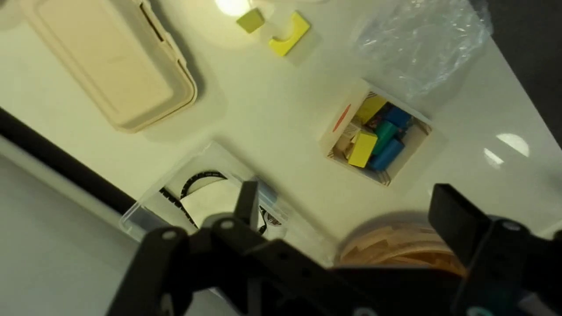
### Locate a wooden bowl and estimate the distance from the camera (centimeters). If something is missing from the image, reply "can't see it".
(x=394, y=239), 56.2 cm

### How far is the spot at (x=549, y=119) from where the picture was taken?
59.9 cm

### Does the spot at (x=198, y=177) appear closer to the camera than the spot at (x=237, y=27) in this picture?
No

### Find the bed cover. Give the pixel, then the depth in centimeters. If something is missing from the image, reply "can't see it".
can't see it

